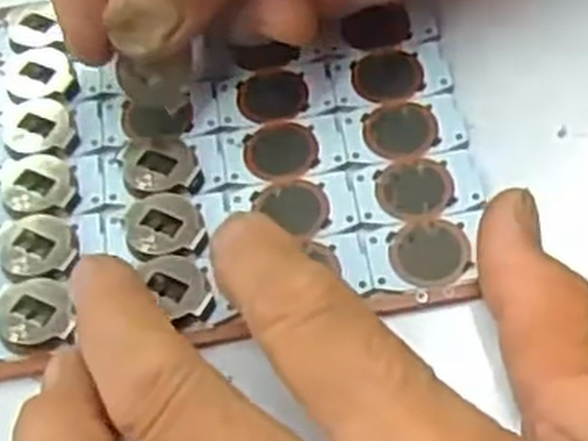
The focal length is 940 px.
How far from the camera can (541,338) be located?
18.4 cm

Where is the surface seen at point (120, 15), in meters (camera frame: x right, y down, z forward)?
(-0.040, -0.048, 0.225)

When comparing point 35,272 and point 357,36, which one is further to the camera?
point 357,36

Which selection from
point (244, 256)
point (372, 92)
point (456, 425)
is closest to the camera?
point (456, 425)

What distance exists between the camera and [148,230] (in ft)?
0.730

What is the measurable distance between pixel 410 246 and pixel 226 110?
63mm

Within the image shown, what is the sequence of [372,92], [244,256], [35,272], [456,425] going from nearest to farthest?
[456,425]
[244,256]
[35,272]
[372,92]

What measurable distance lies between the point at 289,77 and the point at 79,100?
0.055m

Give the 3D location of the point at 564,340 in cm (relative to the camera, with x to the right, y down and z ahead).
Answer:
(5.4, 2.4, 18.3)

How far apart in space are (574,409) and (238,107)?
0.117 meters

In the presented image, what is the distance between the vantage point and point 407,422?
0.149m

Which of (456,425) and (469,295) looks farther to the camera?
(469,295)

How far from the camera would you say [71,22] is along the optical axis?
22.8 centimetres

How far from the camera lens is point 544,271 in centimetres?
18.9

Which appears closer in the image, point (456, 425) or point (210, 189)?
point (456, 425)

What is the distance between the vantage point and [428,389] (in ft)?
0.516

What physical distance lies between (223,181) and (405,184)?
0.146ft

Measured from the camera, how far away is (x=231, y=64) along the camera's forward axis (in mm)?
254

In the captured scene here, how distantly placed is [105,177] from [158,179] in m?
0.016

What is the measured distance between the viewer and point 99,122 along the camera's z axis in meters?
0.248

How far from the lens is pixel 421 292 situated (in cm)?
21.0

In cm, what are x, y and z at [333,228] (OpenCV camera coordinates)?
(0.9, 0.2, 22.2)

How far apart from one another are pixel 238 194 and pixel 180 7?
1.79 inches
